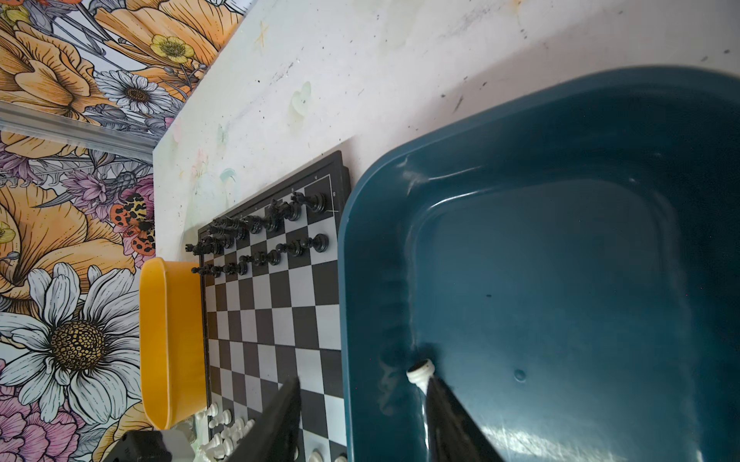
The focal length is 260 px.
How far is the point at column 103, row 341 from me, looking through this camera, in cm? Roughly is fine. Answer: around 60 cm
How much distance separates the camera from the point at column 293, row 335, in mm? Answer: around 260 mm
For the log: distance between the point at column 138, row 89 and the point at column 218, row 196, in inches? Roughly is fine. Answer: around 13 in
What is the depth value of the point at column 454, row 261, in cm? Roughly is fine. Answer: around 18 cm
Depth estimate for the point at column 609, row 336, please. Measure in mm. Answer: around 129 mm
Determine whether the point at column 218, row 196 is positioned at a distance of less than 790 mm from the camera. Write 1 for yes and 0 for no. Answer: 1
